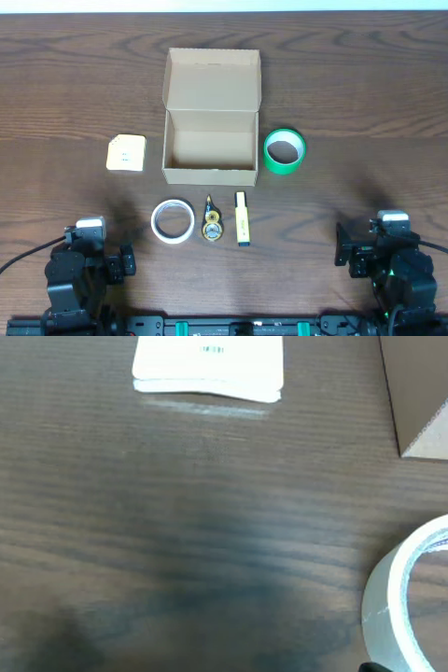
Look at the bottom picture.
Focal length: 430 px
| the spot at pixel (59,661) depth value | 16.3 cm |
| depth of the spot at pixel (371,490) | 22.3 cm |
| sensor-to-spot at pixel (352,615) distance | 19.0 cm |
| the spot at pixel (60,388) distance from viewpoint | 23.2 cm |
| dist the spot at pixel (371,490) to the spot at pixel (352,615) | 6.4 cm |
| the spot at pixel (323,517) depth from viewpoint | 21.2 cm |
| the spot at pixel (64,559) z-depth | 18.4 cm |
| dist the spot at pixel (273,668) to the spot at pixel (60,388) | 18.0 cm |
